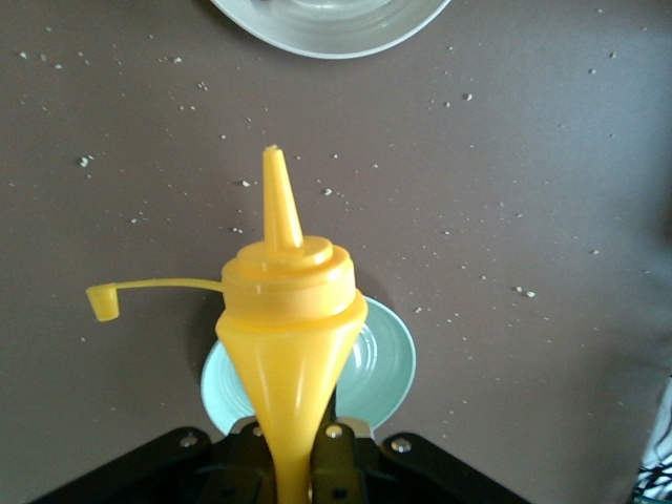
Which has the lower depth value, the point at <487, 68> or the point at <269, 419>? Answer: The point at <269, 419>.
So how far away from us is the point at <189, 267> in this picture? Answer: 32.6 cm.
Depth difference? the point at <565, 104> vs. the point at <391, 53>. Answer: 4.6 cm.
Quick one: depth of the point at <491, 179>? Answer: 34.9 cm.
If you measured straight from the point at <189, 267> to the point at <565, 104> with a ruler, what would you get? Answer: 33.5 cm.
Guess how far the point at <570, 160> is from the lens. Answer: 35.7 cm.
